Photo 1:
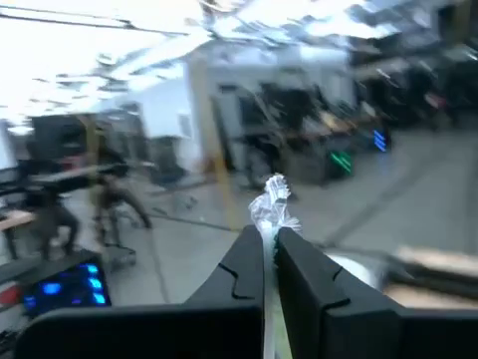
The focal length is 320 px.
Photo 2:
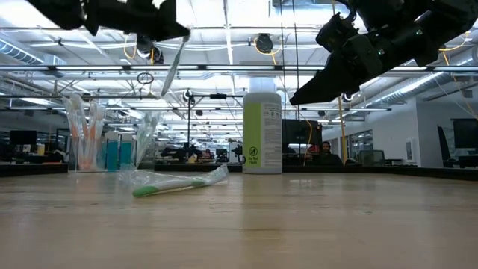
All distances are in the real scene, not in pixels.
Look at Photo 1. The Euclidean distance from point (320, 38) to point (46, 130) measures 4.48 m.
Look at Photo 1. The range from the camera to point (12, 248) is 2.20 m.
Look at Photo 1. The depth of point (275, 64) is 5.43 m.
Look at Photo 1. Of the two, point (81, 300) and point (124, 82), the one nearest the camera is point (81, 300).
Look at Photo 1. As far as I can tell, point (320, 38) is 5.37 m from the camera.
